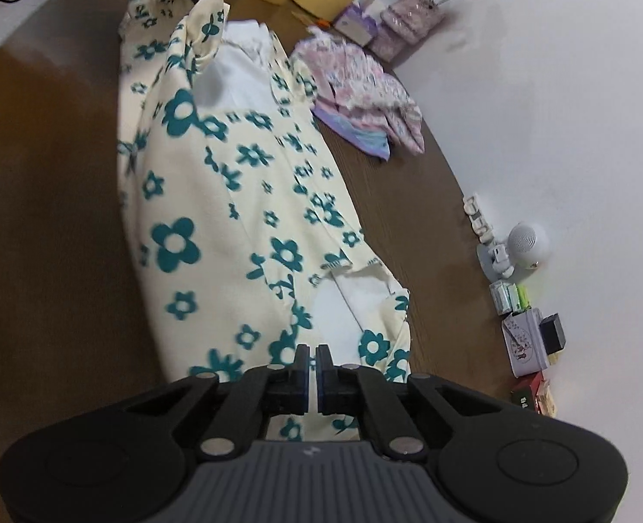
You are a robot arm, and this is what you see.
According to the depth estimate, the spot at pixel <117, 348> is six inches from the camera.
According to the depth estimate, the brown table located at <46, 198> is six inches from the camera.
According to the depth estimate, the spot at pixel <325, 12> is twenty-five inches from the camera.
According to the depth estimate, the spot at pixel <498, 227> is twenty-two inches from the camera.
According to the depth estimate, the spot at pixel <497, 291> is twenty inches from the camera.
